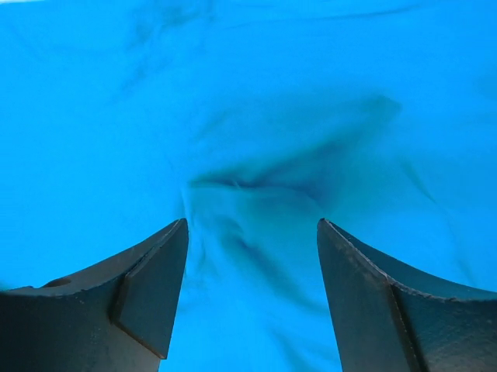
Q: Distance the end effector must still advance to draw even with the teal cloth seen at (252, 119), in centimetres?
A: 9 centimetres.
